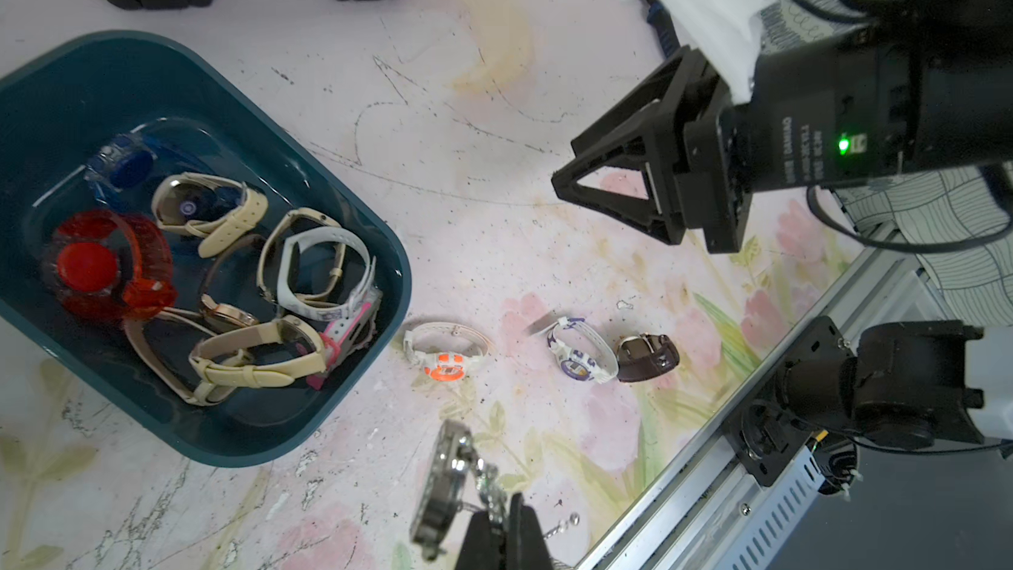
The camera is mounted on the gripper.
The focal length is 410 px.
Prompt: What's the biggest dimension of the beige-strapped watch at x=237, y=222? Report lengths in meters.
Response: Around 0.062 m, longest side.

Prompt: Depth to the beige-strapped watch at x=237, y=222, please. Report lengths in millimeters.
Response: 254 mm from the camera.

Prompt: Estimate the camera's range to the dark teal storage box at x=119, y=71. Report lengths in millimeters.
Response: I'd say 256 mm.

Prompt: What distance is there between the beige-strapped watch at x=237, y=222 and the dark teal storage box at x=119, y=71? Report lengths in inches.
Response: Roughly 4.6 in in a straight line.

